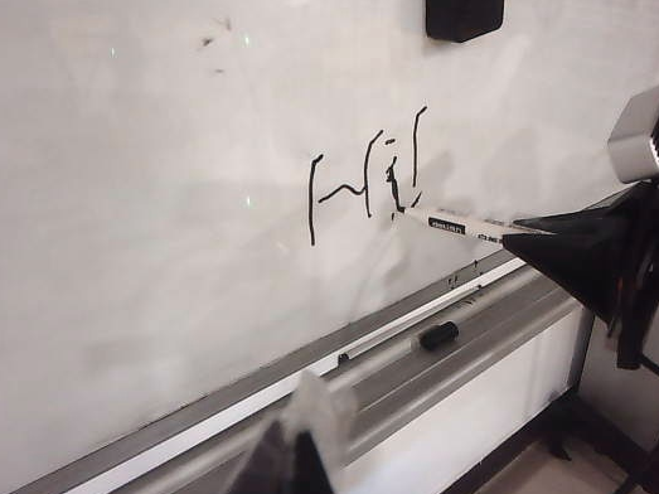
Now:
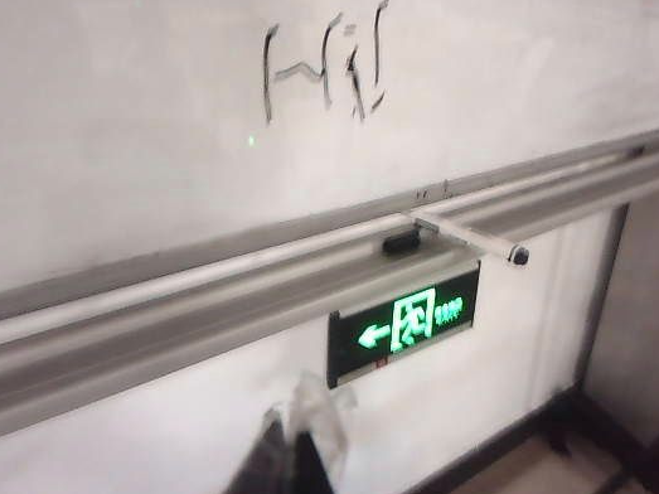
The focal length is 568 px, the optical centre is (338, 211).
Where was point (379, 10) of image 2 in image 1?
[418, 115]
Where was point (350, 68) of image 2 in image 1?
[390, 178]
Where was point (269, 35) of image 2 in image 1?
[314, 164]
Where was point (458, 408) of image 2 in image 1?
[462, 429]
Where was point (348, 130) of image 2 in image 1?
[386, 234]
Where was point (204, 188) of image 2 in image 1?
[249, 322]
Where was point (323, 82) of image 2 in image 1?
[364, 197]
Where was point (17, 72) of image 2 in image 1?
[62, 256]
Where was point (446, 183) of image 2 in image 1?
[476, 263]
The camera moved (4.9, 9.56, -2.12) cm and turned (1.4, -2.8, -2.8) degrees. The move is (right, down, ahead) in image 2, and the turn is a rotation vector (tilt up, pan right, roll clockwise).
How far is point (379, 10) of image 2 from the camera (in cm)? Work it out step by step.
In image 1: (418, 115)
Lens distortion: small
With the camera's turn undone = (418, 115) rotated by (-1.4, 2.8, 2.8) degrees = (450, 133)
Shift in y = 133 − 10 = 123 px
Pixels from centre = 133 − 211 = -78 px
Depth = (focal length × move down − pixels from centre × move ahead) / shift = (568 × 9.56 − (-78) × (-2.12)) / 123 = (5430.08 − 165.36) / 123 = 5264.72 / 123 = 42.8 cm
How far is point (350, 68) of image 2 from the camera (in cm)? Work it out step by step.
In image 1: (390, 178)
Lens distortion: small
With the camera's turn undone = (390, 178) rotated by (-1.4, 2.8, 2.8) degrees = (419, 195)
Shift in y = 195 − 68 = 127 px
Pixels from centre = 195 − 211 = -16 px
Depth = (focal length × move down − pixels from centre × move ahead) / shift = (568 × 9.56 − (-16) × (-2.12)) / 127 = (5430.08 − 33.92) / 127 = 5396.16 / 127 = 42.5 cm
